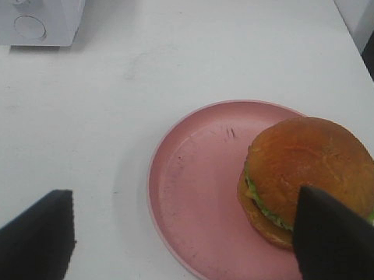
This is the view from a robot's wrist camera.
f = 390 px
The lateral move that lines the hand up with the burger at (x=308, y=166) is 100 millimetres right.
The axial distance from the jaws to the pink plate at (x=197, y=184) is 244 millimetres.
In the pointing direction, the distance still to close between the jaws and the burger at (x=308, y=166) is 167 millimetres.
